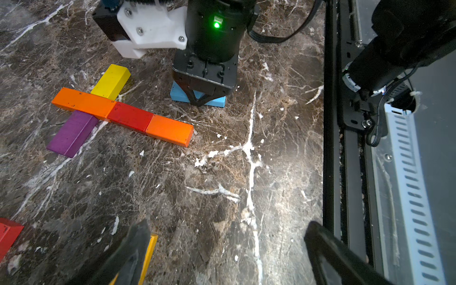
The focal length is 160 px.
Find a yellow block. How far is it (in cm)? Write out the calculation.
Position in the image: (108, 87)
Opposite edges: (102, 96), (123, 66)
Apparent size = sqrt((123 - 102)**2 + (96 - 66)**2) = 37 px
Real size ~ 5.8 cm
Distance = focal length * real size / apparent size = 160 * 5.8 / 37 = 25.1 cm
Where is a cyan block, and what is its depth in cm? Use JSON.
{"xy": [178, 95], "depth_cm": 25.0}
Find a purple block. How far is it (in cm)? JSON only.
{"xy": [68, 140], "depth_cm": 21.3}
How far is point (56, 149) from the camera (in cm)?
20.7
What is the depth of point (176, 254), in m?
0.182
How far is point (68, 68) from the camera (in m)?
0.276
